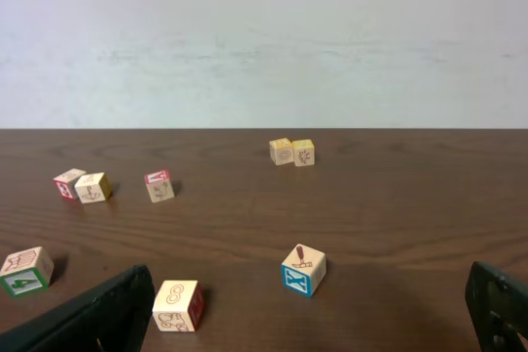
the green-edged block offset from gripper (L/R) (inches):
left: 10
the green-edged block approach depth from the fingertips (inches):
6
